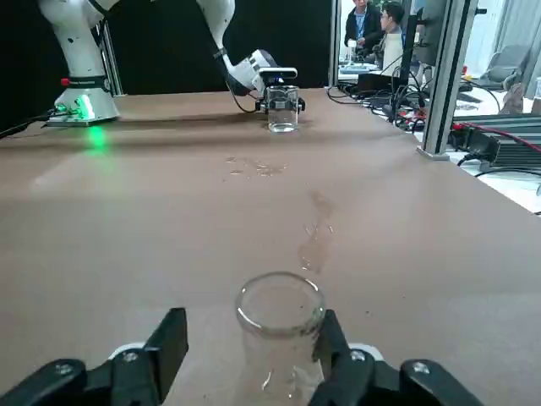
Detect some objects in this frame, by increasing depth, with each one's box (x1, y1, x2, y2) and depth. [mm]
- clear glass cup: [233, 272, 325, 406], 160 mm
- black power supply: [449, 124, 500, 162], 707 mm
- clear glass cup: [267, 85, 298, 133], 929 mm

